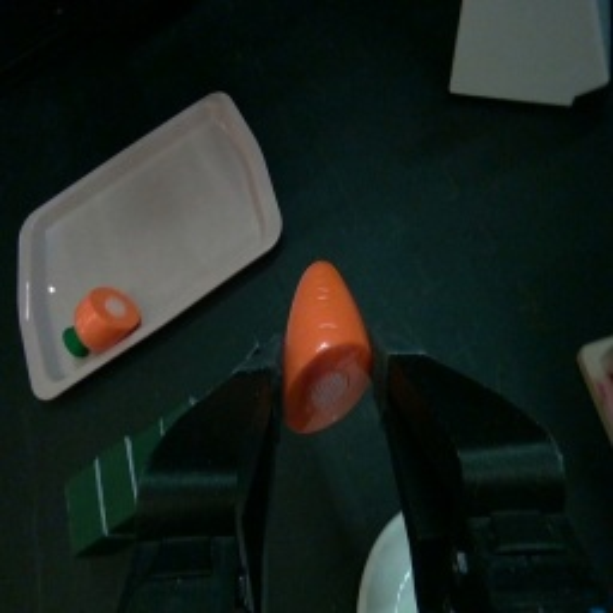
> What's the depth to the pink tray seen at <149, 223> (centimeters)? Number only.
32.8
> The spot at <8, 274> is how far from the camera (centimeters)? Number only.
34.1
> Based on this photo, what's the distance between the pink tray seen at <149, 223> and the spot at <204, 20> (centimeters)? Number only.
19.6
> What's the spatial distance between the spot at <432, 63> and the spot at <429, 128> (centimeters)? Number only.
5.7
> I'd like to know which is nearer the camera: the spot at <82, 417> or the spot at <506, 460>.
spot at <506, 460>
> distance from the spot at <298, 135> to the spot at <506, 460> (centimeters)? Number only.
29.0
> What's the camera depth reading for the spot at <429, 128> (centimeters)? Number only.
30.1
